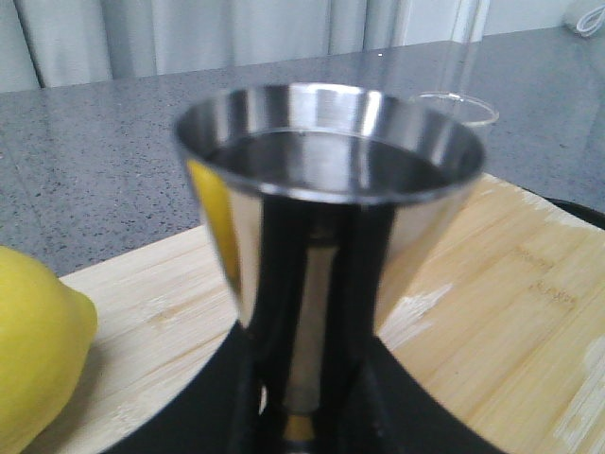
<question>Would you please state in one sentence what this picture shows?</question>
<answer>The picture shows a close view of a reflective metal cup before a light wooden board on a speckled grey surface, with part of a yellow fruit at the left edge.</answer>
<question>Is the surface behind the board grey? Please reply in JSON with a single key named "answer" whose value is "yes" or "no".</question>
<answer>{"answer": "yes"}</answer>
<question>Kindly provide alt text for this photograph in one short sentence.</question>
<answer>A shiny metal cup stands in front of a light wooden board with a yellow fruit to the left.</answer>
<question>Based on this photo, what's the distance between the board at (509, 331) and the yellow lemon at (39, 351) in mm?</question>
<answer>Approximately 182 mm.</answer>
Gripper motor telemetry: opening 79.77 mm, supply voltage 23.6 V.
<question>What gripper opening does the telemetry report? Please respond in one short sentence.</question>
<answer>The reported gripper opening is 79.77 mm.</answer>
